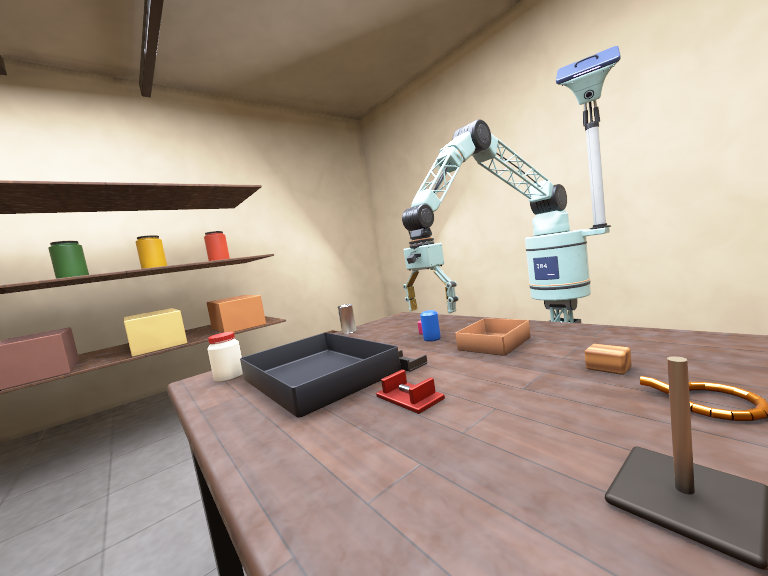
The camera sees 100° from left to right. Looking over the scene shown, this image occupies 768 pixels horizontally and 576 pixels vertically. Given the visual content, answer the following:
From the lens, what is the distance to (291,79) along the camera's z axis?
12.264 ft

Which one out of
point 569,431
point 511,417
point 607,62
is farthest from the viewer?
point 607,62

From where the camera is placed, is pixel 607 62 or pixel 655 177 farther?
pixel 655 177

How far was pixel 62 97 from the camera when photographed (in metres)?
3.007

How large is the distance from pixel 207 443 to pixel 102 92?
164.20 inches

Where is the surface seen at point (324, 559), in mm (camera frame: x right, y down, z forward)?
(-64, 292, 347)

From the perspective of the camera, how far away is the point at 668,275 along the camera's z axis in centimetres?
256.3

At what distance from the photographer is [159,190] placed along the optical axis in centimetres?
246.3

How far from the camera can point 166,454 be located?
7.055 feet

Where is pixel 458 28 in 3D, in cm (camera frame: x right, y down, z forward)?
(75.9, -264.2, 328.8)

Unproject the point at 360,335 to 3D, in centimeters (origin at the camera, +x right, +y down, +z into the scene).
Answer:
(-9.7, 19.6, 133.4)

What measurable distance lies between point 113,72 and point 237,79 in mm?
1128

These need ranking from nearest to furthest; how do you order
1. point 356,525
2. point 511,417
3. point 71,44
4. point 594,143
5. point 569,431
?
point 356,525 < point 569,431 < point 511,417 < point 594,143 < point 71,44

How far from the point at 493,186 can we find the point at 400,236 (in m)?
1.646

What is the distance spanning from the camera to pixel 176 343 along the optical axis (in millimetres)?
2417

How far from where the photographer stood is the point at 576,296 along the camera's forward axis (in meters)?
1.631

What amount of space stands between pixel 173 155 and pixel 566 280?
13.183ft

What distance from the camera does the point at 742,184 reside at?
7.165 feet

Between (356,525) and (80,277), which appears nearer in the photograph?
(356,525)

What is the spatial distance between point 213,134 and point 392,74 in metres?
2.264

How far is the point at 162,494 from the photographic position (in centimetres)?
173.9

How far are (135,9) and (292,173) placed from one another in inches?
82.88

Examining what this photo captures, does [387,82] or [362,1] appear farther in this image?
[387,82]
